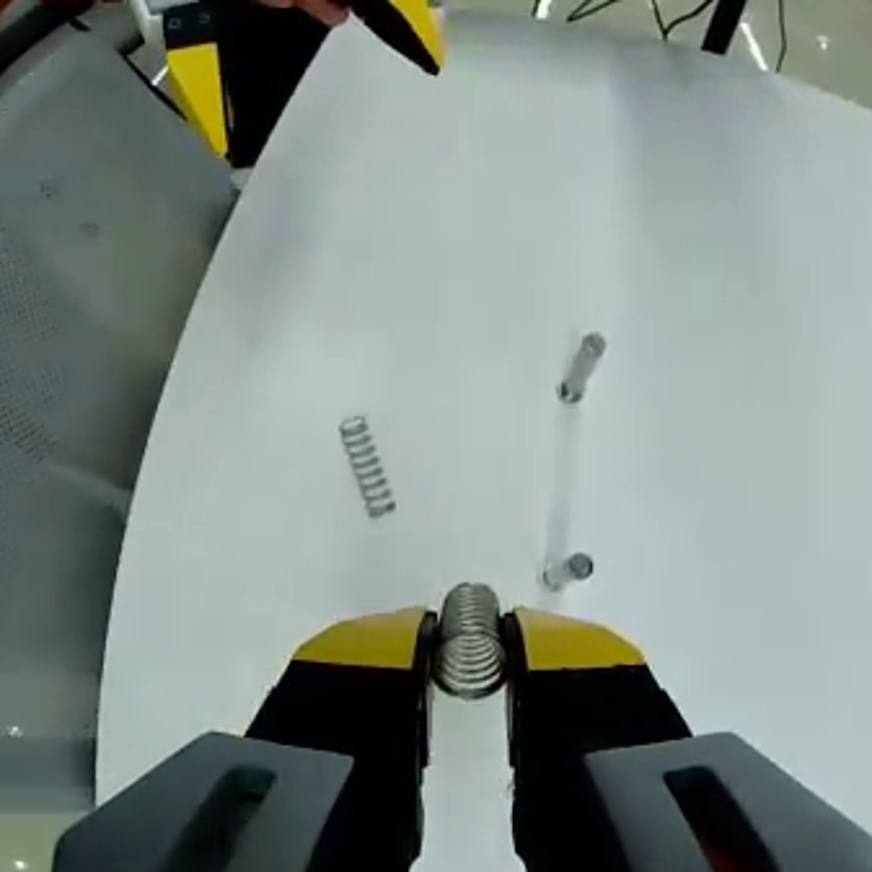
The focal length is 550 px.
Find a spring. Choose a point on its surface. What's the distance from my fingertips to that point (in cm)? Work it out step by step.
Where the fingertips would meet: pixel (474, 627), depth ≈ 12.5 cm
Spring: pixel (353, 430), depth ≈ 28.3 cm
Forward = object depth - fingertip depth = 28.3 - 12.5 = 15.8 cm
Right of the fingertips ≈ -5.9 cm
Down from the fingertips ≈ -3.3 cm
Straight-line distance = sqrt(forward^2 + right^2 + down^2) = sqrt(15.8^2 + (-5.9)^2 + (-3.3)^2) = 17.2 cm
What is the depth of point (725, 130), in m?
0.404
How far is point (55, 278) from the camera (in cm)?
25.8
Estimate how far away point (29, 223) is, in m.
0.235
